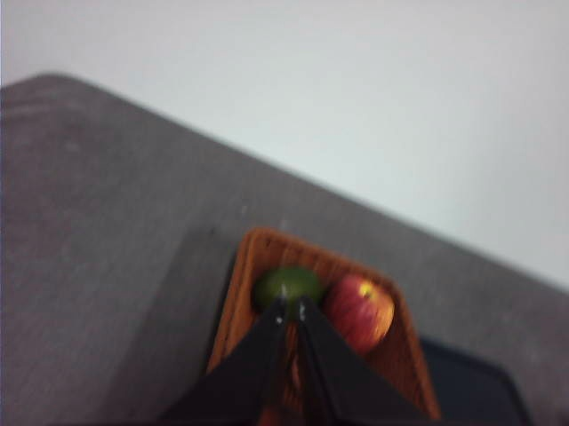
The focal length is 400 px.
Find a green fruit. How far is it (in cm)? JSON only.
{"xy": [287, 283], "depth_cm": 39.5}
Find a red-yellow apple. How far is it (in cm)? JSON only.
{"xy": [360, 311], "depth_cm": 39.0}
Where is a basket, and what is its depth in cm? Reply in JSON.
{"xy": [391, 355], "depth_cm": 40.7}
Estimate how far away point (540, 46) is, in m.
0.642
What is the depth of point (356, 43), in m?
0.653
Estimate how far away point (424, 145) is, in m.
0.740
